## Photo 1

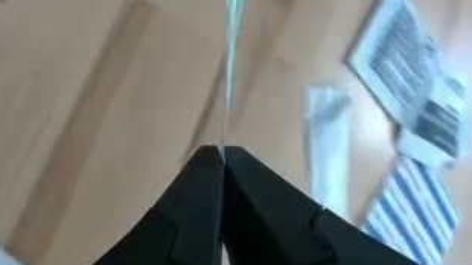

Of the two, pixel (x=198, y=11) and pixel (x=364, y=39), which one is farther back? Pixel (x=364, y=39) sits farther back.
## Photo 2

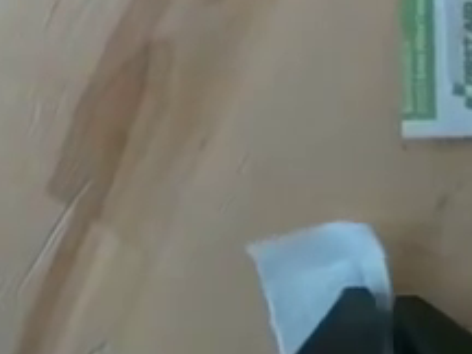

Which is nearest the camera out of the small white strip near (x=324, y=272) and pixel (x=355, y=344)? The closer one is pixel (x=355, y=344).
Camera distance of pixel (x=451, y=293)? The depth is 10.3 cm.
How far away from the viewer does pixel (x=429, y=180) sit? Approximately 10.3 cm.
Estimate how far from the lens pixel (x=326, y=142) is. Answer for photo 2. Depth: 10.8 cm.
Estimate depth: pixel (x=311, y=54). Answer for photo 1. Its depth is about 21.0 cm.
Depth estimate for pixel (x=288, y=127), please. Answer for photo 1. About 20.2 cm.
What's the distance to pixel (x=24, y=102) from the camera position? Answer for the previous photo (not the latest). About 13.7 cm.
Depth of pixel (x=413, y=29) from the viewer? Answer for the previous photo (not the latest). Around 25.2 cm.
